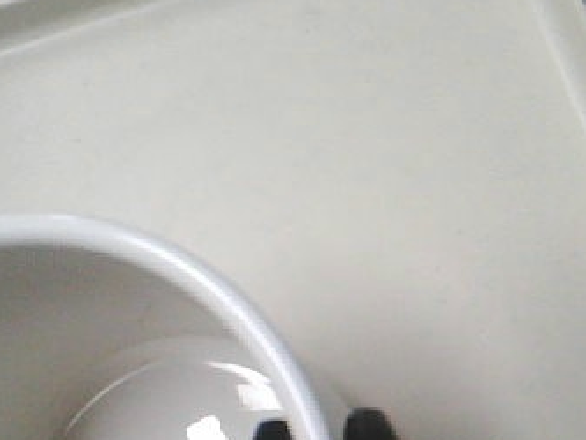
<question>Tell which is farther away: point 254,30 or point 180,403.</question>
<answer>Point 254,30.</answer>
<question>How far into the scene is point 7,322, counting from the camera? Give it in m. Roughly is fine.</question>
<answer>About 0.15 meters.</answer>
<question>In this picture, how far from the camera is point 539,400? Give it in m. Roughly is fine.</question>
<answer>About 0.21 meters.</answer>
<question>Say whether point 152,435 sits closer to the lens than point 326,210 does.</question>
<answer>Yes.</answer>
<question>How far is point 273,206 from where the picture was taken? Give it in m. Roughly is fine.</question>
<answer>About 0.24 meters.</answer>
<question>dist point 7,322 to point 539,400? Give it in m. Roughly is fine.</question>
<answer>About 0.13 meters.</answer>
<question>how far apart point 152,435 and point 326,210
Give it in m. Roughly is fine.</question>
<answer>About 0.08 meters.</answer>
